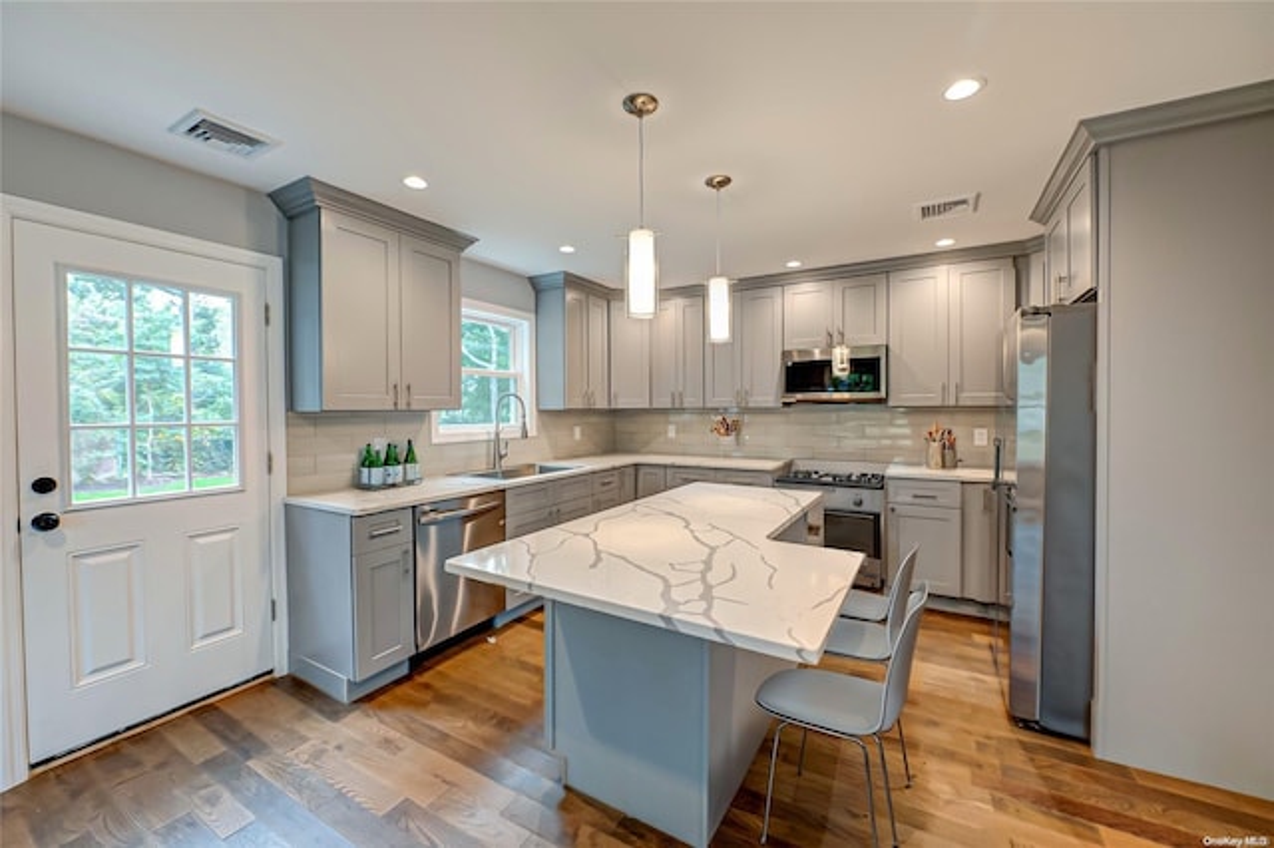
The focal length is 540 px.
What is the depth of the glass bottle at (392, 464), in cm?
316.2
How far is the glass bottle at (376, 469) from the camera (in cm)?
304.1
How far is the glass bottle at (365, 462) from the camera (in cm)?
303.5
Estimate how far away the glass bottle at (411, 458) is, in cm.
328.7
